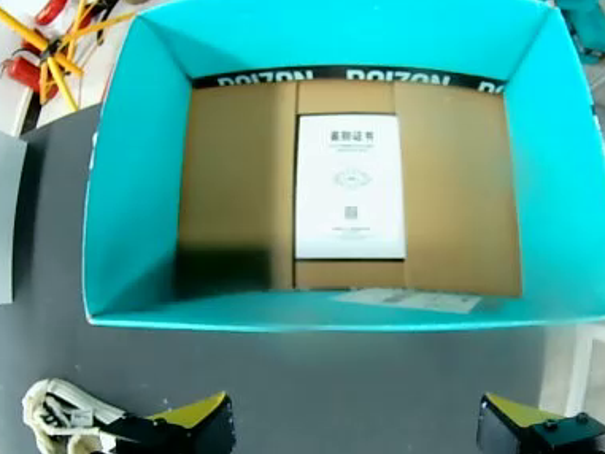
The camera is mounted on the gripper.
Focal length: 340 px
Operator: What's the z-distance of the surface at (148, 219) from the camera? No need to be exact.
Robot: The camera is 0.31 metres from the surface at (148, 219).
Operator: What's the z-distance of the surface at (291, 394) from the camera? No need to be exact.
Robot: The camera is 0.33 metres from the surface at (291, 394).
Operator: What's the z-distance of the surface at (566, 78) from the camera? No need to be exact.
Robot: The camera is 0.21 metres from the surface at (566, 78).
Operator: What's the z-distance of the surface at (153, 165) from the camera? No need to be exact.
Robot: The camera is 0.32 metres from the surface at (153, 165).
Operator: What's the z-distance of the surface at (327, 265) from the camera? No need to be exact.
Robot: The camera is 0.35 metres from the surface at (327, 265).
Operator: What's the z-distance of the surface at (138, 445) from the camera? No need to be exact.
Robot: The camera is 0.06 metres from the surface at (138, 445).
